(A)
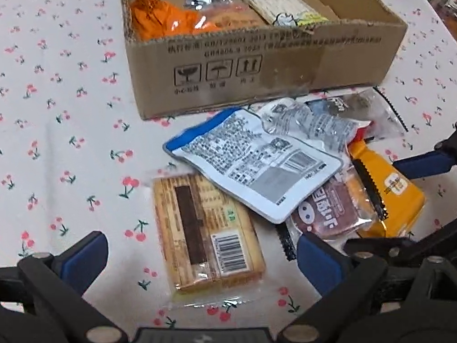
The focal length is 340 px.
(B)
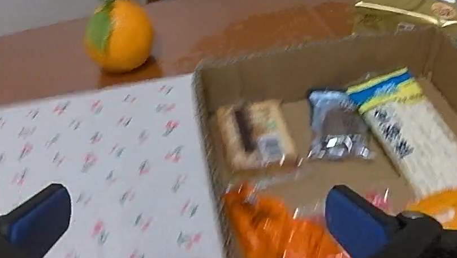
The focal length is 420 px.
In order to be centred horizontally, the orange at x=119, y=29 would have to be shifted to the right.
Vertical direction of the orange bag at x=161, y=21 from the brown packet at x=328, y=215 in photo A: up
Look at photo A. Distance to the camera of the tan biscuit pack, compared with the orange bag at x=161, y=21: closer.
